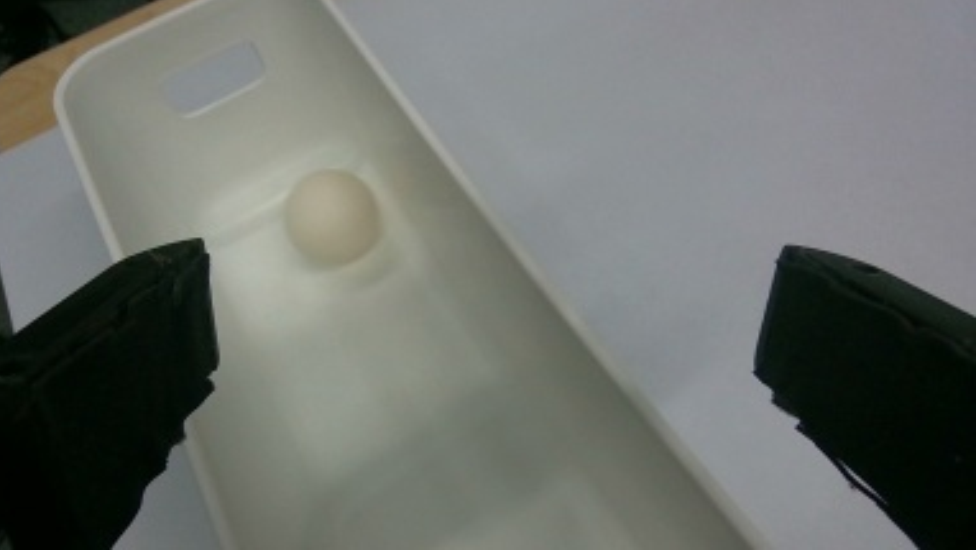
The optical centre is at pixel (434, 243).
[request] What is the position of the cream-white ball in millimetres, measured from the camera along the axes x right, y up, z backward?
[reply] (-45, 15, -241)
